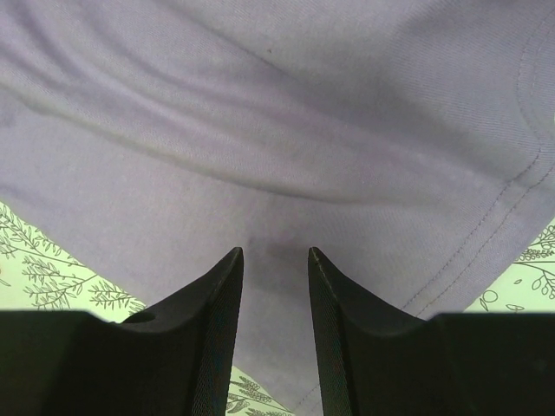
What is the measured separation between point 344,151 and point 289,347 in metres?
0.104

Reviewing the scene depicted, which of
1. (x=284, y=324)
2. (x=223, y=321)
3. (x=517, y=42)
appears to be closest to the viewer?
(x=223, y=321)

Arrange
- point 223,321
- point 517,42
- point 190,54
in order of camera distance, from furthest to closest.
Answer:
1. point 190,54
2. point 517,42
3. point 223,321

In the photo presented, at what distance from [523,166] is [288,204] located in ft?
0.308

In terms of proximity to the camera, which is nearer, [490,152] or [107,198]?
[490,152]

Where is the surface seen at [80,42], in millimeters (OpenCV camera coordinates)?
(-93, -80, 159)

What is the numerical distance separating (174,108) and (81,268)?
0.114 meters

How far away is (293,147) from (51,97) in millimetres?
116

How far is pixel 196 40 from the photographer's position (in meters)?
0.146

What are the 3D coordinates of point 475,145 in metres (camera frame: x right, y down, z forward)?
(0.076, -0.026, 0.130)

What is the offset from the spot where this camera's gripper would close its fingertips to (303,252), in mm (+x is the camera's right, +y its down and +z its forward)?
(13, 0, 11)

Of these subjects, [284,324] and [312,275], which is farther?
[284,324]

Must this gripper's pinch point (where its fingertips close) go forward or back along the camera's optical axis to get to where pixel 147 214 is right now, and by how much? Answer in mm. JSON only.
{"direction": "forward", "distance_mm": 27}

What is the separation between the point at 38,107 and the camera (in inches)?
6.95

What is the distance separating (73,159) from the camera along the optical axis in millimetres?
179

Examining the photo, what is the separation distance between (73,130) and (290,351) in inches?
6.33

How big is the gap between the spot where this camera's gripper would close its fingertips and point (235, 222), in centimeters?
2.9

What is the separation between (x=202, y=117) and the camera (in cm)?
15.5

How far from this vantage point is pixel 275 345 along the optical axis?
0.587ft

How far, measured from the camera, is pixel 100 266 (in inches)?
7.65

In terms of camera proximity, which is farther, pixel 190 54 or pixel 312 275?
pixel 190 54

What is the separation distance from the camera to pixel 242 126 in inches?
5.95

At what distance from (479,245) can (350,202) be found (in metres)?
0.056

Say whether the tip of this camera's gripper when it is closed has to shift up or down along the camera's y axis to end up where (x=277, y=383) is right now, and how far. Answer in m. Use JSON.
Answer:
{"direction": "down", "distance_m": 0.075}

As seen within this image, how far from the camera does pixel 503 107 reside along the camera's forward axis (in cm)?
12.4

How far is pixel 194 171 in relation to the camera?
0.535ft

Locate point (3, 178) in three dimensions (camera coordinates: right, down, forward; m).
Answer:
(-0.159, -0.020, 0.195)
